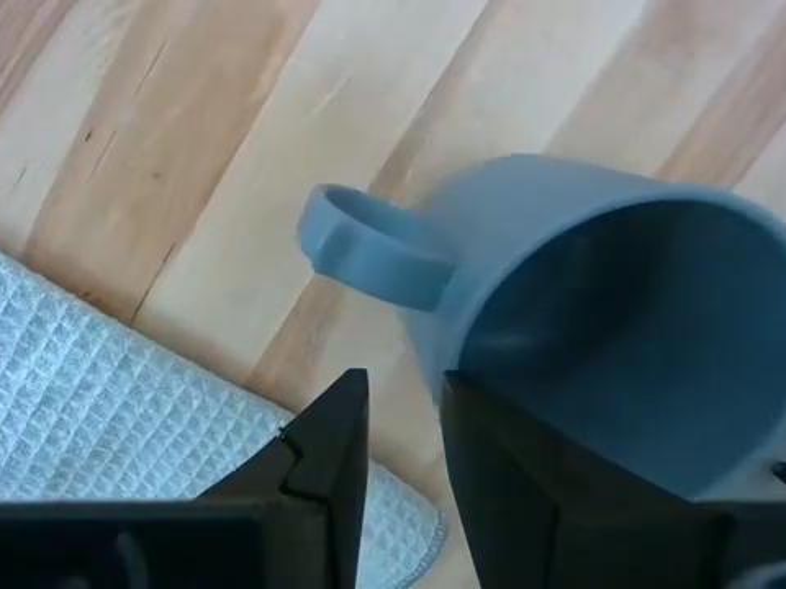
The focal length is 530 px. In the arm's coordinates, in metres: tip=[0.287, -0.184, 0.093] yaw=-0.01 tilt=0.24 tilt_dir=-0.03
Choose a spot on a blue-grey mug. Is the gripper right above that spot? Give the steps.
Blue-grey mug: at (616, 328)
Going straight down, the gripper lands at: (328, 270)
Offset right in the image ≈ 0.078 m
Offset up in the image ≈ -0.008 m
Image right, in the arm's axes = (cos(yaw), sin(yaw)) = (cos(-0.01), sin(-0.01)) = (1.000, -0.010)
Image up, in the arm's axes = (-sin(yaw), cos(yaw)) = (0.010, 1.000)
Move = offset right · image right + offset up · image up = 0.078 · (1.000, -0.010) + (-0.008) · (0.010, 1.000) = (0.078, -0.009) m
Target = tip + move = (0.287, -0.184) + (0.078, -0.009) = (0.365, -0.193) m
Length of the move = √(0.078² + (-0.009)²) = 0.079 m
Lined up (within 0.02 m)? 0.079 ≥ 0.02, so no
